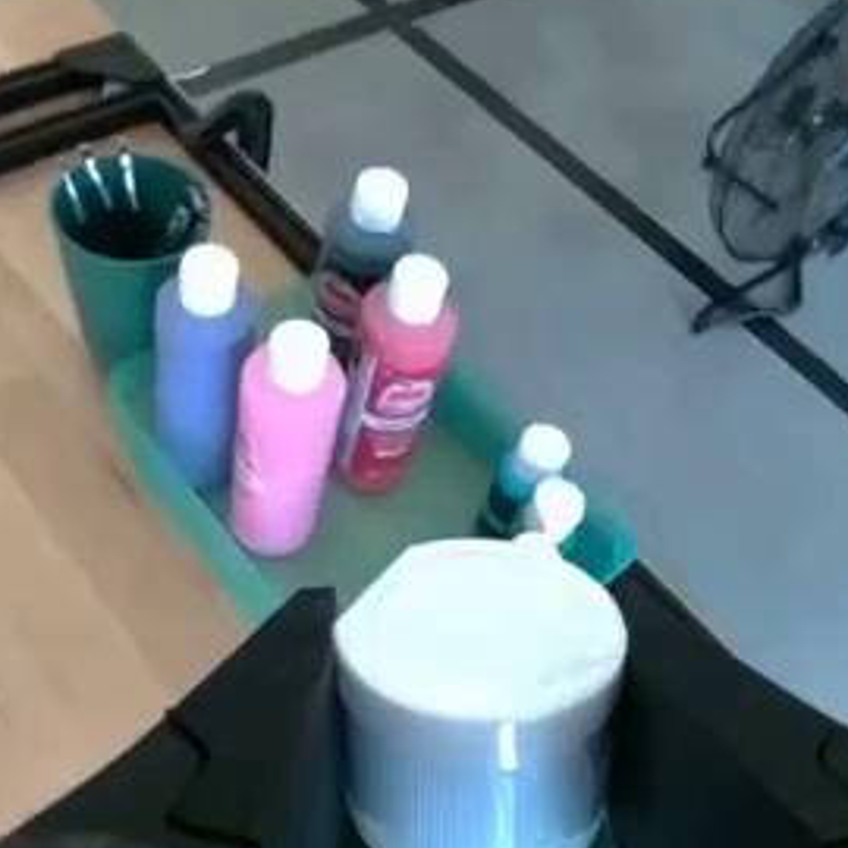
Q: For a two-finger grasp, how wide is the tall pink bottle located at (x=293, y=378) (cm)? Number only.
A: 4.5
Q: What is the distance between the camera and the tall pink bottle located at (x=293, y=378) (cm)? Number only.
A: 46.8
